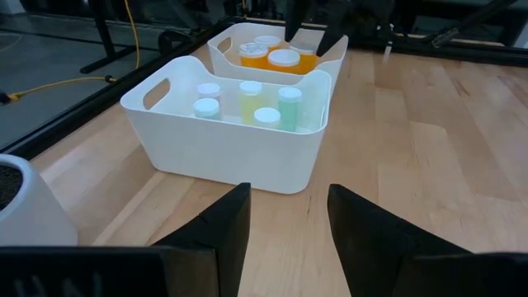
How much do the fingers need to go left or right to get in line with the white pot near (35, 223)?
Answer: Left by 16.1 cm.
Along the approach axis only, how far from the fingertips to the white pot near (35, 223)?
Answer: 4.9 cm.
